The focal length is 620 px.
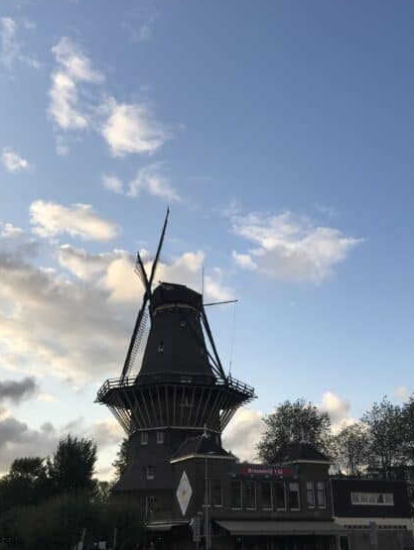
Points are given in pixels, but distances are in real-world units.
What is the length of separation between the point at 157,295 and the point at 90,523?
1059 inches

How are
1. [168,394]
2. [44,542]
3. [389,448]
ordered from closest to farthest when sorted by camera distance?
[44,542] < [168,394] < [389,448]

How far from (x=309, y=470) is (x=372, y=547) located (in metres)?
8.52

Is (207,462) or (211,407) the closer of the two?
(207,462)

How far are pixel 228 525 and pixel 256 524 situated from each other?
2.57 meters

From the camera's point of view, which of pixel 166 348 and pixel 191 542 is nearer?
pixel 191 542

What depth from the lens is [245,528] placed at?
1934 inches

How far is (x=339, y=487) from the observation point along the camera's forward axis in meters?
57.1

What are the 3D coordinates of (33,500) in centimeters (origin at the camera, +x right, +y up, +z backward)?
(-2001, -2609, -7247)

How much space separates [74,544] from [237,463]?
14555mm

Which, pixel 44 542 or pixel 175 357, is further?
pixel 175 357

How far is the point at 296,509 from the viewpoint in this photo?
53567 mm

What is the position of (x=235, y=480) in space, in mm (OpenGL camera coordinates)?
(2401, -17164, -52349)

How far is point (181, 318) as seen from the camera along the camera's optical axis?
65937mm

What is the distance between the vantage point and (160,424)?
59174 millimetres

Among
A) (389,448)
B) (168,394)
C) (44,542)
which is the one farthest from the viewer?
(389,448)

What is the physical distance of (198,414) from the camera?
59.7 metres

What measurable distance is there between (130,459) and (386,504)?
24.4 metres

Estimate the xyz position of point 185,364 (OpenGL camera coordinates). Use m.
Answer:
(-2.20, -9.05, -62.70)

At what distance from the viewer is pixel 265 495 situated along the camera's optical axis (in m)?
53.0

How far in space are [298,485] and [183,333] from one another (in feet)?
62.5

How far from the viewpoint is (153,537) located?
54614mm

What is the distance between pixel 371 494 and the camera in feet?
190
